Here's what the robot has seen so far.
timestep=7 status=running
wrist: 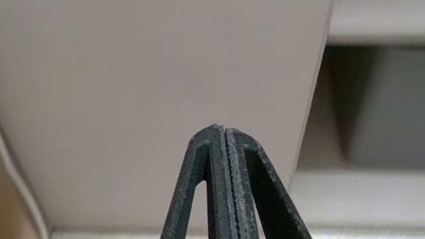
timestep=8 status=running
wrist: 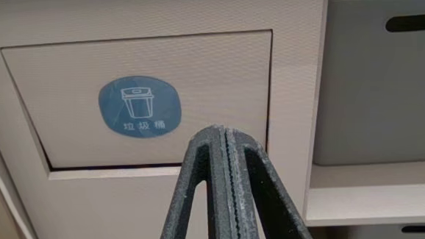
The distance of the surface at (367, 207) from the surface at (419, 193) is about 3 inches.
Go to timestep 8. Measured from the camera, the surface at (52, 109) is 23 inches away.
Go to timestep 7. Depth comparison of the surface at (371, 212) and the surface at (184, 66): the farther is the surface at (371, 212).
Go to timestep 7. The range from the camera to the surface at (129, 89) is 23 inches.
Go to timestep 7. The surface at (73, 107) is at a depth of 24 inches.
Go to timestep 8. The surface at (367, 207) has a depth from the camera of 29 inches.
